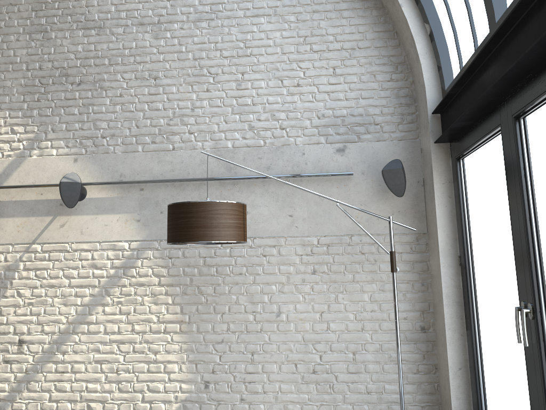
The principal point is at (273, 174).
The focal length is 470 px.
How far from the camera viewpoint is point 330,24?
168 inches

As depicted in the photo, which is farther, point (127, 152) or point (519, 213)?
point (127, 152)

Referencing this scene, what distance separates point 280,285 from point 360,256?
71 cm

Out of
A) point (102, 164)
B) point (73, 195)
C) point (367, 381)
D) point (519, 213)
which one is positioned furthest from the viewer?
point (102, 164)

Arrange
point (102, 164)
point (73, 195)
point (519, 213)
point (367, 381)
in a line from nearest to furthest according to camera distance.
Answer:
point (519, 213) → point (367, 381) → point (73, 195) → point (102, 164)

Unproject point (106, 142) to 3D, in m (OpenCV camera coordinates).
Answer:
(-1.51, -0.29, 4.30)

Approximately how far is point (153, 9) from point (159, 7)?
6 centimetres

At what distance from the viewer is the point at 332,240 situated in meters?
3.93

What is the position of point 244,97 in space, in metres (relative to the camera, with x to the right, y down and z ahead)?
(-0.26, -0.69, 4.23)

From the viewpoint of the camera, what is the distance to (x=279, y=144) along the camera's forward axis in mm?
4124

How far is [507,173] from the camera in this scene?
8.24ft

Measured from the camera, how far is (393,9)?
407 centimetres

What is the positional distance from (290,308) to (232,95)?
75.4 inches

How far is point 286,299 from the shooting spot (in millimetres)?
3894

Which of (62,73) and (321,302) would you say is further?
(62,73)

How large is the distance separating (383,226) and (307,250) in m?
0.65

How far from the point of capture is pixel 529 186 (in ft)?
7.70

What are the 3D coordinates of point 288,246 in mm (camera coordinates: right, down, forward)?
(128, 610, 3971)

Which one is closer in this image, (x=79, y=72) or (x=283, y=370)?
(x=283, y=370)

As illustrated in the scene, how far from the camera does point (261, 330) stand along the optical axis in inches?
153

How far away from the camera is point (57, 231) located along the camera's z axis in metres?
4.19

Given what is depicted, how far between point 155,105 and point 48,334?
2190mm

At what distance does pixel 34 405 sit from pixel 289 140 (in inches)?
122
